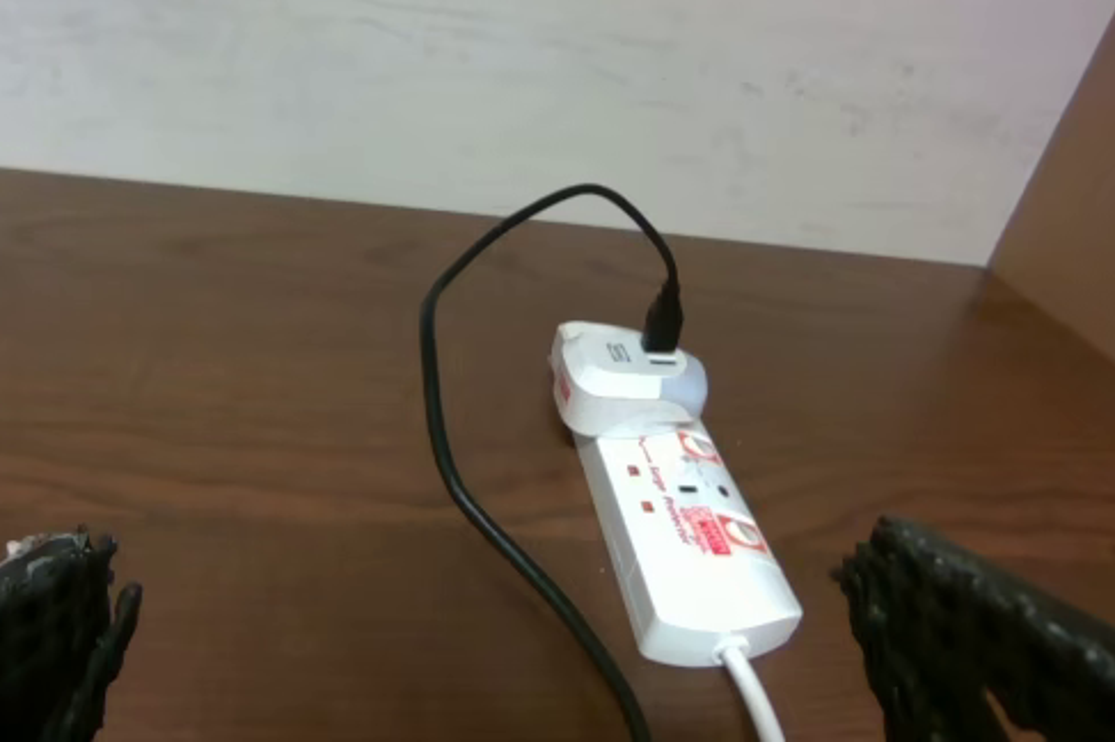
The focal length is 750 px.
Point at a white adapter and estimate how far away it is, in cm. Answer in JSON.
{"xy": [699, 578], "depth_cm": 27.9}
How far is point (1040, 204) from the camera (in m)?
0.619
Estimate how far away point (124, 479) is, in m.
0.317
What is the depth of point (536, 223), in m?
0.613
